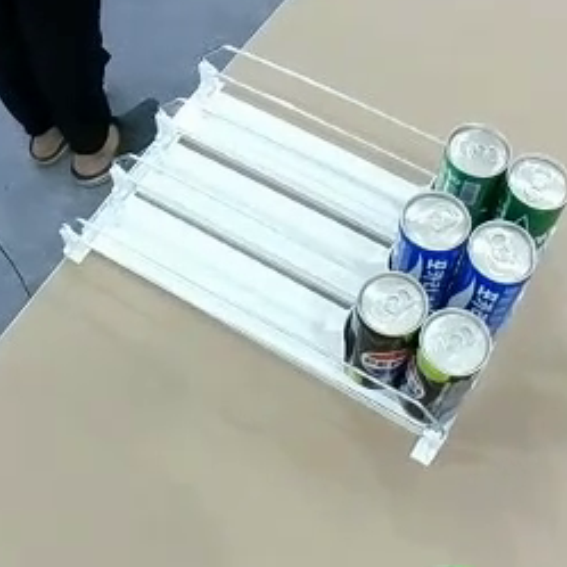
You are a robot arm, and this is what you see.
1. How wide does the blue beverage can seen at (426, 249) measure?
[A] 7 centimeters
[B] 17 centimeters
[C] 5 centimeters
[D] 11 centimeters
[C]
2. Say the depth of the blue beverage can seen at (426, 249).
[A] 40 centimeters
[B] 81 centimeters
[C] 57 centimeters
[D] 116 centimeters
[C]
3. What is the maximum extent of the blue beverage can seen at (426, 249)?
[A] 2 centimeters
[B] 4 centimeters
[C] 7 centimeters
[C]
